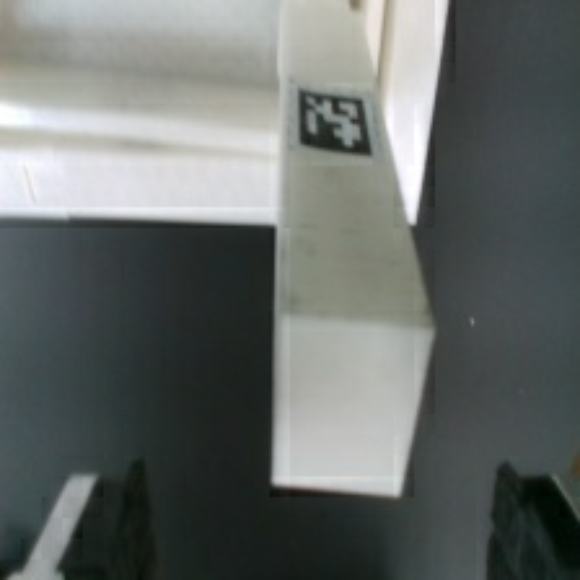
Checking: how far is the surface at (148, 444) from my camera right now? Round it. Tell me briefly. The depth at the surface at (148, 444) is 12 in.
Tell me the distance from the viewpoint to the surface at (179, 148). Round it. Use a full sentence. The range from the camera to the surface at (179, 148) is 7 in.
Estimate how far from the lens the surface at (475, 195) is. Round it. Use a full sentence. Measured from the camera, the surface at (475, 195) is 9 in away.
